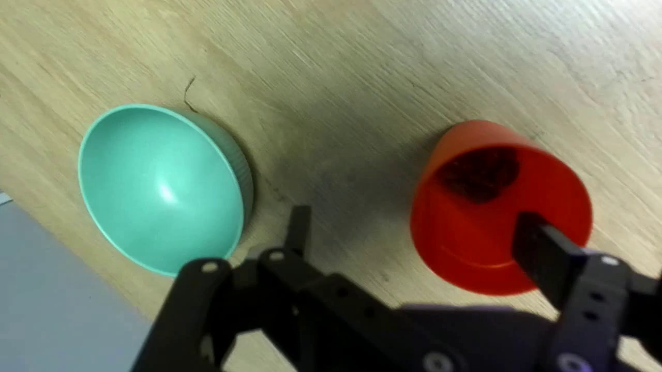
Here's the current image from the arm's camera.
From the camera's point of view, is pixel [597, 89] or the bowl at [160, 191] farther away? bowl at [160, 191]
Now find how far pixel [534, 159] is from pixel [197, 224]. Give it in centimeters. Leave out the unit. 29.2
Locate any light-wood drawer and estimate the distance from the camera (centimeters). light-wood drawer not found
